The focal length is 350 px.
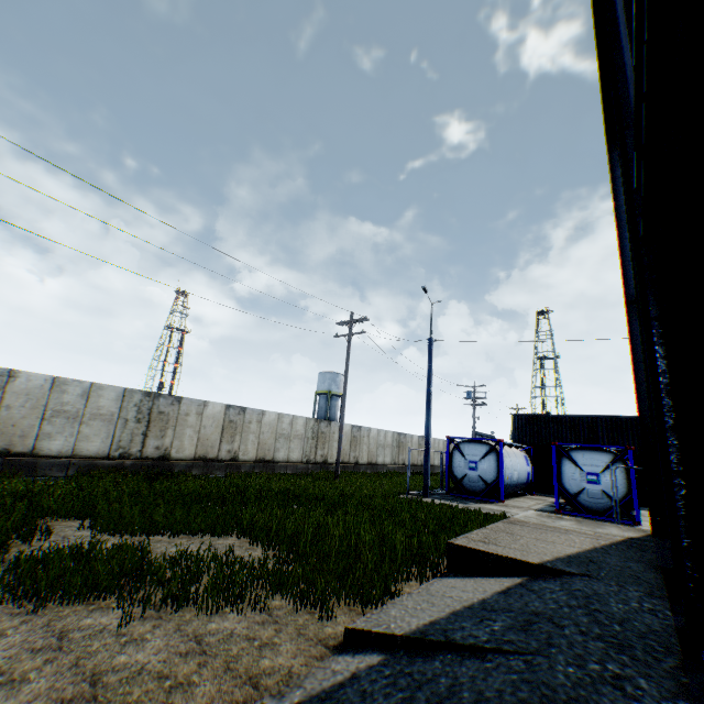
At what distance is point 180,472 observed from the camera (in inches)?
651

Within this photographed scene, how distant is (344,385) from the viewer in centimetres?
1998

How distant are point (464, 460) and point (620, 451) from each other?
6.96 meters

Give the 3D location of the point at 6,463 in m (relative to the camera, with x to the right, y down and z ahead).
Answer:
(-11.76, 3.80, 11.97)

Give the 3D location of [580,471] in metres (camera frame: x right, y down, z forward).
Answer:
(10.04, 5.25, 15.48)

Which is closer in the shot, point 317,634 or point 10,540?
point 317,634

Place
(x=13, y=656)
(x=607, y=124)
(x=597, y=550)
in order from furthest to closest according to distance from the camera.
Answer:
1. (x=607, y=124)
2. (x=597, y=550)
3. (x=13, y=656)

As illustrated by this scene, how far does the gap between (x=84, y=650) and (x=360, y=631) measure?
2855 millimetres

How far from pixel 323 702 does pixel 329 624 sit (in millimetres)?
1790

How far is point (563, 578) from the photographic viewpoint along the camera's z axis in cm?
523

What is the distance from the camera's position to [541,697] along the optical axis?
2420mm

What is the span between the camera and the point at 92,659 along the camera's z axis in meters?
3.45

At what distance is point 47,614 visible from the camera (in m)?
4.18

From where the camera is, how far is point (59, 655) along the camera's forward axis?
3.47 metres

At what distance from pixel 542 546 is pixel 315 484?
10.7 meters

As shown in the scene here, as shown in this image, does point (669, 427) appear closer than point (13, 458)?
Yes

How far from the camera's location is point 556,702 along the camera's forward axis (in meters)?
2.39

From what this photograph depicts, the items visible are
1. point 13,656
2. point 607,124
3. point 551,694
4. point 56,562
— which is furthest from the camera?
point 607,124

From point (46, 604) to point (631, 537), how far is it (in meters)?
11.4

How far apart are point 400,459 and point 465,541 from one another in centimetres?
2652

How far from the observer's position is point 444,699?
259 centimetres

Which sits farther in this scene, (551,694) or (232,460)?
(232,460)

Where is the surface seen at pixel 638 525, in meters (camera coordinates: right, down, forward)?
(11.31, 6.84, 13.90)
